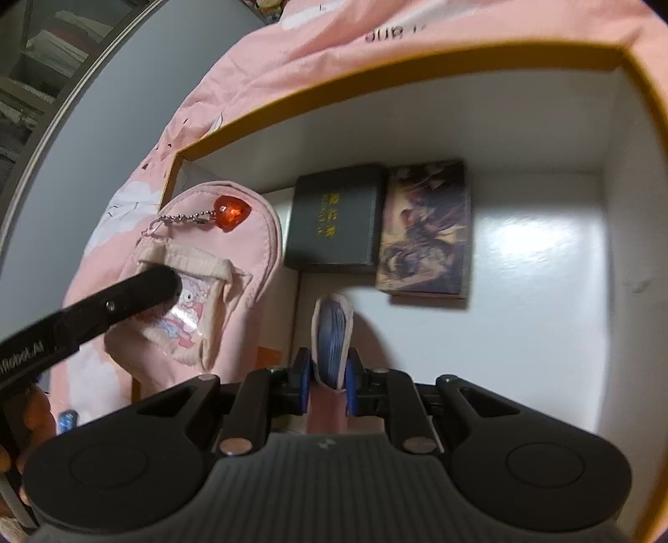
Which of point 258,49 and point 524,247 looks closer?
point 524,247

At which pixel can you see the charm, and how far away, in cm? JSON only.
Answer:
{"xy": [231, 213], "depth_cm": 15.9}

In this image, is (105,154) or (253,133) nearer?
(253,133)

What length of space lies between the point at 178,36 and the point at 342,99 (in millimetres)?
1667

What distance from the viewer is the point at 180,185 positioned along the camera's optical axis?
217 mm

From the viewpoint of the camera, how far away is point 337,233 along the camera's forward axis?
20.9cm

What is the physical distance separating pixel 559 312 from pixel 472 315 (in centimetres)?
5.7

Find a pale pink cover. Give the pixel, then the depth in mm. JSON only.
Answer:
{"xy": [331, 334], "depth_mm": 141}

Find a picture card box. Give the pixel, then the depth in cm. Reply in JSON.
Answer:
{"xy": [425, 230], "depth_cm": 18.4}

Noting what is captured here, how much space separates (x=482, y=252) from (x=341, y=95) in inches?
4.98

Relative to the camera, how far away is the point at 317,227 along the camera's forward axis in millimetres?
219

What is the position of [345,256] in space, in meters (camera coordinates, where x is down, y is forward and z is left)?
(-0.017, 0.202, -0.010)

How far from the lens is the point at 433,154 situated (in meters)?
0.178

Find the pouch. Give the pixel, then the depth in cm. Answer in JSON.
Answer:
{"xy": [246, 250], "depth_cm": 15.3}

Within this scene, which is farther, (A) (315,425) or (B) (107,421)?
(A) (315,425)

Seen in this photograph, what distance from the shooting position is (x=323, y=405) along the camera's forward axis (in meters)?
0.140

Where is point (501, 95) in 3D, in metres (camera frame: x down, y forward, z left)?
(-0.087, 0.110, -0.080)

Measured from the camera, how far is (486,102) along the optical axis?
11.8 centimetres

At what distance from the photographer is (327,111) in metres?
0.151

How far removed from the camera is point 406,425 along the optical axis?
6.2 cm

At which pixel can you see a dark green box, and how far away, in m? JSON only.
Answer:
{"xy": [334, 221], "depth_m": 0.212}

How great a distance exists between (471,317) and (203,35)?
1.826 meters
